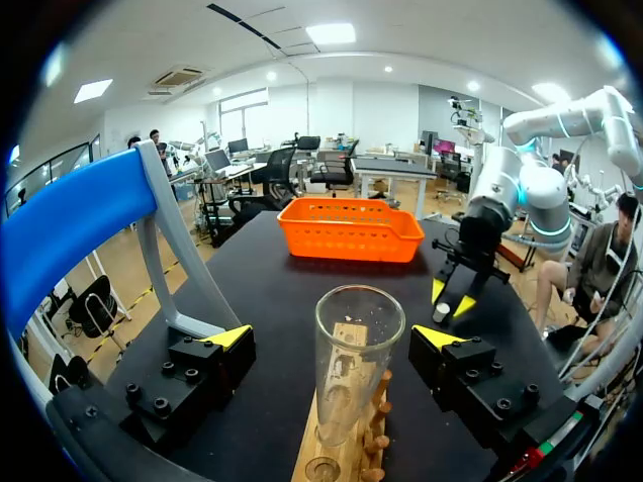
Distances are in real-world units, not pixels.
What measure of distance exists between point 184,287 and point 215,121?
21.041ft

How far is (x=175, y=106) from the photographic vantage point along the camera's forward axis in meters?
3.52

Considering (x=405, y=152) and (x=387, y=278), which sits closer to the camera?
(x=387, y=278)

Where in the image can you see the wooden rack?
(351, 456)

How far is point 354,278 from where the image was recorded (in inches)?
15.24

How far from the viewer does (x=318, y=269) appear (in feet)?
1.36

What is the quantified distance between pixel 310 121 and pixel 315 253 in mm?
5181

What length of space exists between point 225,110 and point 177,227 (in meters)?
6.43

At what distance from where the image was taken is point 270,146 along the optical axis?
16.507ft

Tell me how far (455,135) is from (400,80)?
189.7cm

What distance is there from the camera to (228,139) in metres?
5.21

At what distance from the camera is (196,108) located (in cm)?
425.8

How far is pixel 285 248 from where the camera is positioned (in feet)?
1.61

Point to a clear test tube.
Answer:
(353,352)

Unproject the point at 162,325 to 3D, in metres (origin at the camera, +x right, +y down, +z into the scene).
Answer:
(-0.275, 0.140, 0.271)

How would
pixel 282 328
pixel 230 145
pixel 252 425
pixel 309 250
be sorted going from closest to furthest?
pixel 252 425 → pixel 282 328 → pixel 309 250 → pixel 230 145

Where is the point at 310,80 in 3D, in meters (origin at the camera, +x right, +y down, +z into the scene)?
(-0.302, -3.903, 4.126)

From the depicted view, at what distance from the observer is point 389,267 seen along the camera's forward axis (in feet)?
1.35

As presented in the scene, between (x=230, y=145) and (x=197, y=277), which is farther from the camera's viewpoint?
(x=230, y=145)
